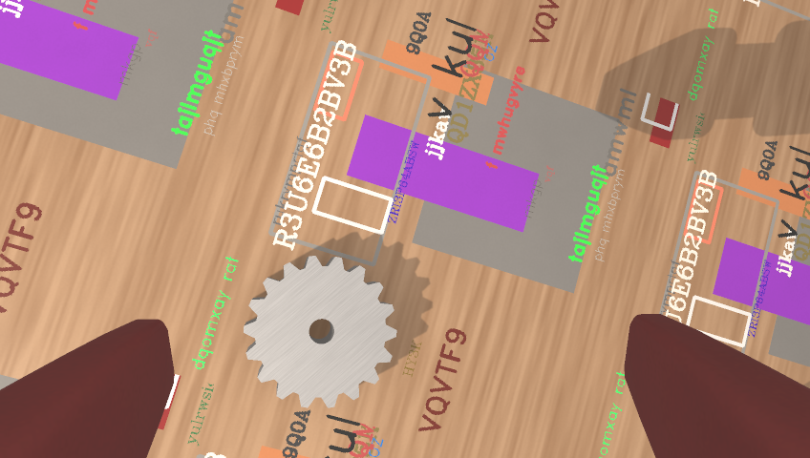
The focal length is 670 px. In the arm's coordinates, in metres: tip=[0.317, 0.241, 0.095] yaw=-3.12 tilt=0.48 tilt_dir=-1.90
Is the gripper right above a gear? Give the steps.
Gear: at (327, 354)
Spot straight below the gripper: (332, 304)
Error right in the picture: about -0.001 m
Error up in the picture: about -0.018 m
Picture right, in the arm's axes = (cos(yaw), sin(yaw)) = (cos(-3.12), sin(-3.12)) = (-1.000, -0.022)
Picture up, in the arm's axes = (-sin(yaw), cos(yaw)) = (0.022, -1.000)
Move = error right * picture right + error up * picture up = -0.001 * (-1.000, -0.022) + (-0.018) * (0.022, -1.000) = (0.001, 0.018) m
Goal = tip + move = (0.317, 0.241) + (0.001, 0.018) = (0.318, 0.259) m
Distance to move = sqrt(0.001^2 + 0.018^2) = 0.018 m
Lined up (within 0.02 m)? 0.018 < 0.02, so yes
